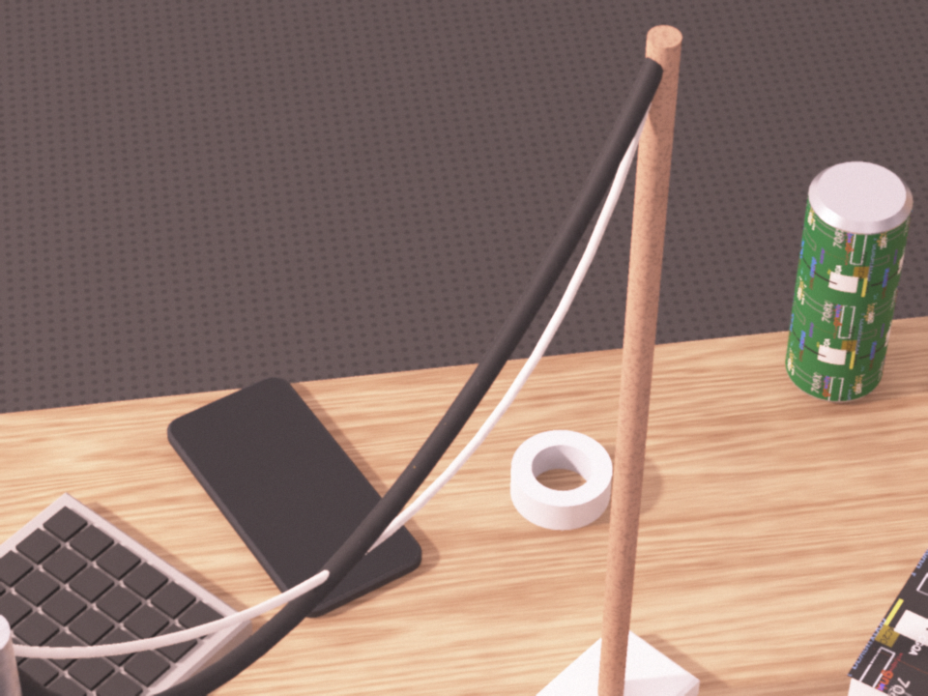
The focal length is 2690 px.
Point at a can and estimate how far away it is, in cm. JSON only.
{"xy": [847, 280], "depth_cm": 137.9}
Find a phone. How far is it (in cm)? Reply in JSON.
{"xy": [287, 489], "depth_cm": 139.4}
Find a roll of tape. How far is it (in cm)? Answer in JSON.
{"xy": [561, 503], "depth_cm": 137.5}
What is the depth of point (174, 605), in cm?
132.9
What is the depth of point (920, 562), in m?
1.34
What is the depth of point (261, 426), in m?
1.42
